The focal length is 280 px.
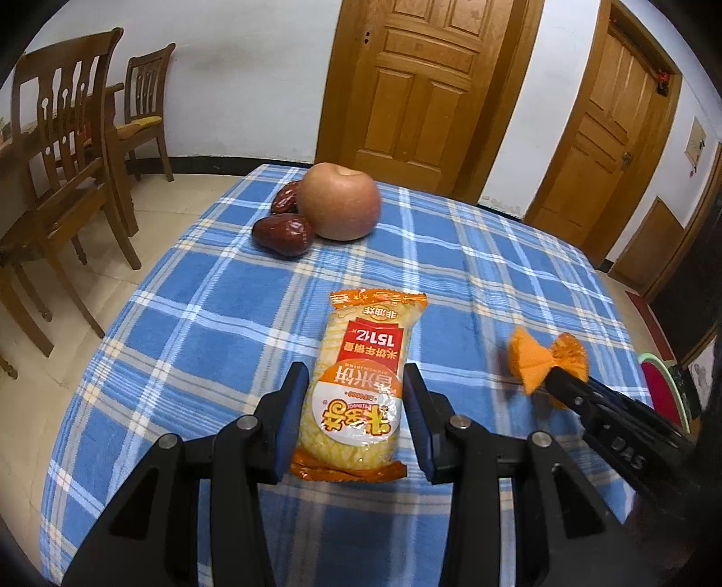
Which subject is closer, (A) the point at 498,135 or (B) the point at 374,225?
(B) the point at 374,225

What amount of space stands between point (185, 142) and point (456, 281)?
1.85 meters

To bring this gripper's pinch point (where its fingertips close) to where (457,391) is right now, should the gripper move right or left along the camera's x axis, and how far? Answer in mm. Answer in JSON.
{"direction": "right", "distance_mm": 64}

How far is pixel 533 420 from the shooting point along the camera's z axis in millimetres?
153

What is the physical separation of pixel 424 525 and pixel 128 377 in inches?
7.47

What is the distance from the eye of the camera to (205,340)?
0.16 meters

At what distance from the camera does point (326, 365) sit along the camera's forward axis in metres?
0.11

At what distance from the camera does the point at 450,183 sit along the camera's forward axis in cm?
163.0

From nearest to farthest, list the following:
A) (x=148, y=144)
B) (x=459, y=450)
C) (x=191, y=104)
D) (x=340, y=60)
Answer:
(x=459, y=450) < (x=340, y=60) < (x=191, y=104) < (x=148, y=144)

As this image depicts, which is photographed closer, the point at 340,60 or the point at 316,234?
the point at 316,234

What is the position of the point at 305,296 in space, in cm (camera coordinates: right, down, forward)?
(-3.7, -0.1, 19.5)

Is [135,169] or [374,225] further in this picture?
[135,169]

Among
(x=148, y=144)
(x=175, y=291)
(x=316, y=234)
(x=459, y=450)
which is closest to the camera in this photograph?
(x=459, y=450)

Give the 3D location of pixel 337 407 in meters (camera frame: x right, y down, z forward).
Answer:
(-0.007, 0.039, 0.094)

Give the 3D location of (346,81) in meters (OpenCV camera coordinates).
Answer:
(-0.061, -1.195, 1.179)

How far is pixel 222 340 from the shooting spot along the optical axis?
0.16 meters

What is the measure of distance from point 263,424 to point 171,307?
0.14 metres

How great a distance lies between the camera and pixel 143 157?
134.1cm

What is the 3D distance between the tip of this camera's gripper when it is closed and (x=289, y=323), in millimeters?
67

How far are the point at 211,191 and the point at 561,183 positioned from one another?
7.517 ft

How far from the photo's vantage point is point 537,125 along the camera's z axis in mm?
1063

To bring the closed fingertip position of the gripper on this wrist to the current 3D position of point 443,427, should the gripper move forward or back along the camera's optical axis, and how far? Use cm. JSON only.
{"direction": "back", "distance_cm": 5.6}

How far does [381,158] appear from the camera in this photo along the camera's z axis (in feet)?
5.16

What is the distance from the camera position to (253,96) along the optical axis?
112.6 centimetres

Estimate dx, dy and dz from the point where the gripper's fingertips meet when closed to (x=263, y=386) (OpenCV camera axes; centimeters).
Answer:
(-5.3, 1.5, 1.5)

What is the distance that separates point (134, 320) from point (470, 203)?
5.606 feet

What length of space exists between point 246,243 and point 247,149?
1.51 metres
